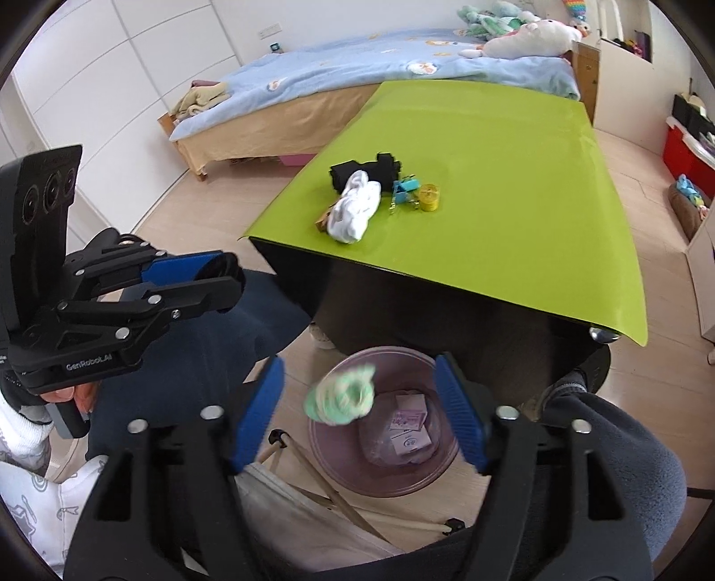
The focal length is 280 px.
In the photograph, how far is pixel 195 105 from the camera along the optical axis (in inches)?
39.57

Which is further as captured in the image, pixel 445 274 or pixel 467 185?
pixel 467 185

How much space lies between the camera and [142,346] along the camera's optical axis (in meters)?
0.093

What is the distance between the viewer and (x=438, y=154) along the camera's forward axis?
1.026ft

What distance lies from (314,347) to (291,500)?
0.437 meters

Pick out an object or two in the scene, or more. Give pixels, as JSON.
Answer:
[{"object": "pale green scrunchie", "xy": [342, 399]}]

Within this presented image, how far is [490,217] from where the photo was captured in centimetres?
23.6

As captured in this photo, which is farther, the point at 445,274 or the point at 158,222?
the point at 158,222

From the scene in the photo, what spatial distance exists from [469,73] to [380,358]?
66.4 centimetres

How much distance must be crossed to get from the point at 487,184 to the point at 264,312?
1.032ft

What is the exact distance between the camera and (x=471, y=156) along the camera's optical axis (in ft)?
0.973

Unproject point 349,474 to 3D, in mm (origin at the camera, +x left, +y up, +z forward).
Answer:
(12, -260, 324)

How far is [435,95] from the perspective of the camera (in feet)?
1.447

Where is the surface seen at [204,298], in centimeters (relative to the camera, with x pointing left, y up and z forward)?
(7.9, -0.5, 12.7)

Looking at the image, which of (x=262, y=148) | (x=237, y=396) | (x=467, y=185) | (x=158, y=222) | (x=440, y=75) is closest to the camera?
(x=237, y=396)

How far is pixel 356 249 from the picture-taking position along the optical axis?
0.253 metres

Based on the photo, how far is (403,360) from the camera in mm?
388

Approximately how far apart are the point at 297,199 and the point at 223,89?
4.528 feet
